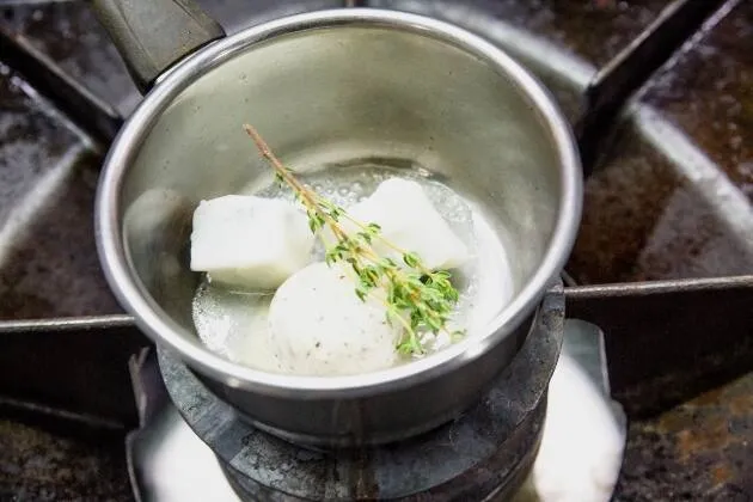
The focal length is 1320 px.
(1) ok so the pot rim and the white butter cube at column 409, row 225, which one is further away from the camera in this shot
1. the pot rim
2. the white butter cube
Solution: 2.
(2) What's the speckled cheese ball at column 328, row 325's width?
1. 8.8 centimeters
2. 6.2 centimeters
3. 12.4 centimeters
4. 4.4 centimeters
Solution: 4.
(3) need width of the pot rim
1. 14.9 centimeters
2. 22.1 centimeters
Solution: 1.
